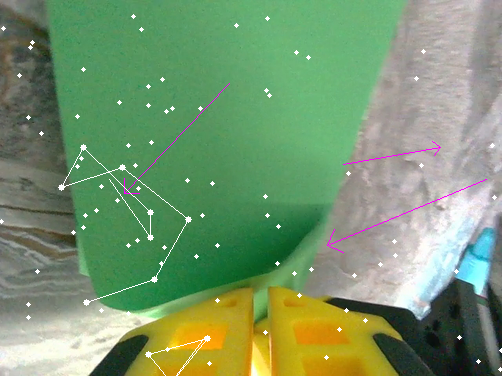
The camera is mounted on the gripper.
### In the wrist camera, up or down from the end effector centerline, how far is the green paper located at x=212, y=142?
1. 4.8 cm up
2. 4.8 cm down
1.

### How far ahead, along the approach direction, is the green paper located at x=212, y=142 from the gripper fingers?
0.8 cm

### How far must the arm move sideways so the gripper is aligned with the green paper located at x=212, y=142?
1.2 cm to the left

